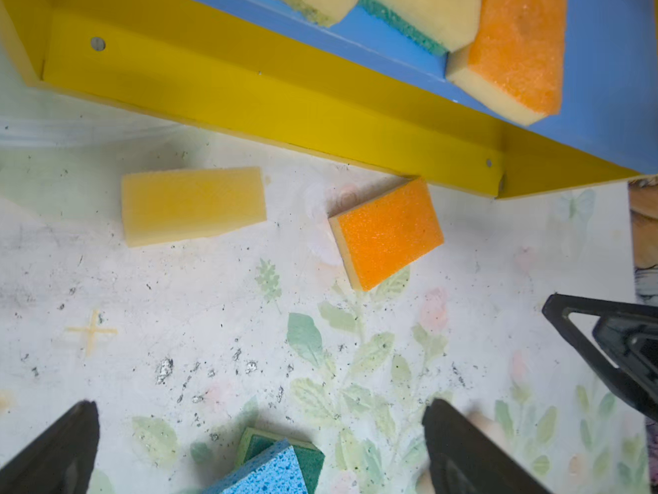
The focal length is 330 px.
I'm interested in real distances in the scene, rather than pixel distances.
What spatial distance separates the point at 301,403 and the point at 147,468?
5.14 inches

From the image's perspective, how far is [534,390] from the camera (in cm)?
49.1

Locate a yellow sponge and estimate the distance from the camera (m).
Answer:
[193, 205], 0.149 m

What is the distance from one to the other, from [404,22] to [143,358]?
0.851 ft

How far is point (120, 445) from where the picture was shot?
0.720ft

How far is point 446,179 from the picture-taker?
0.404 meters

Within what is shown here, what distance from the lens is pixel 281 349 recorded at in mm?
293

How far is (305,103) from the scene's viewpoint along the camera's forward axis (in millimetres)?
303

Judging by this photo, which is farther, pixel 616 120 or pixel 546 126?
pixel 616 120

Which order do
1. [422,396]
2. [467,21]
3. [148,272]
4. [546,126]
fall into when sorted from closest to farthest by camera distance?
[467,21]
[148,272]
[546,126]
[422,396]

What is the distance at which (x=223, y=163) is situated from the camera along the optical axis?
26.9 centimetres

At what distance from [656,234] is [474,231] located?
46.7cm

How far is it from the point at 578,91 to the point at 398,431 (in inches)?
12.23

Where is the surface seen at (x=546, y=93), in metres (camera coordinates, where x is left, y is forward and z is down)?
(-0.120, 0.216, -0.083)

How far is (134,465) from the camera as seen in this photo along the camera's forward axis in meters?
0.225

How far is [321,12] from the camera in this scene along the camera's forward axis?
147 mm

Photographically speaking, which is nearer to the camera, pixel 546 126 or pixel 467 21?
pixel 467 21

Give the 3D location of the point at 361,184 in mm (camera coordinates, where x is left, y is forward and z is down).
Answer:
(-28, 350, -60)
